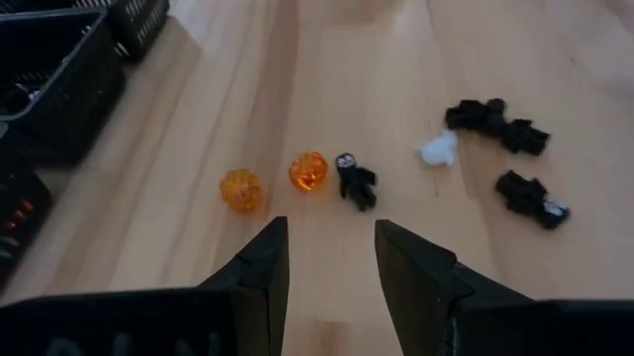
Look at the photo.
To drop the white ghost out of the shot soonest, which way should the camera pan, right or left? left
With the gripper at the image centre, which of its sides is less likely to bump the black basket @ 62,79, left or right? right
